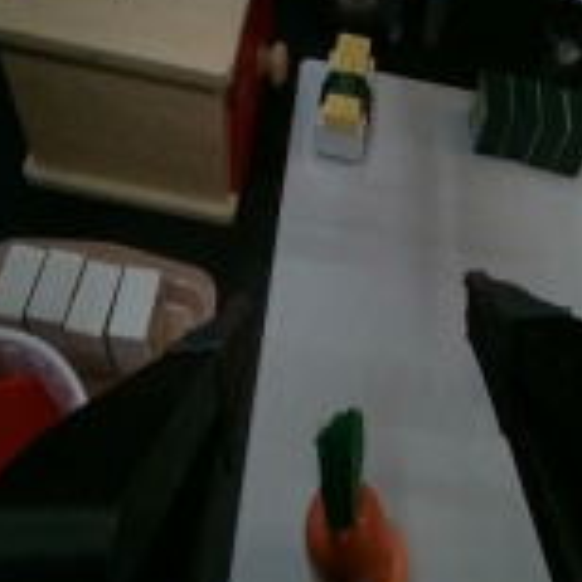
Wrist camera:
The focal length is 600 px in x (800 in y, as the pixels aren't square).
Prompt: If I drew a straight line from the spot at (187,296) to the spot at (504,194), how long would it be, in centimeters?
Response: 23.6

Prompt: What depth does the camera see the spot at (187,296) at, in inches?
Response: 15.1

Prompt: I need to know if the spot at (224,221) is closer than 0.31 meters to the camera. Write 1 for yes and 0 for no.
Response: 0

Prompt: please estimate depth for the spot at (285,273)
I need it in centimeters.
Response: 39.5

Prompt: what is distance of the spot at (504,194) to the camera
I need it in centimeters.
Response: 42.9

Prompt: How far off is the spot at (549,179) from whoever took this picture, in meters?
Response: 0.436

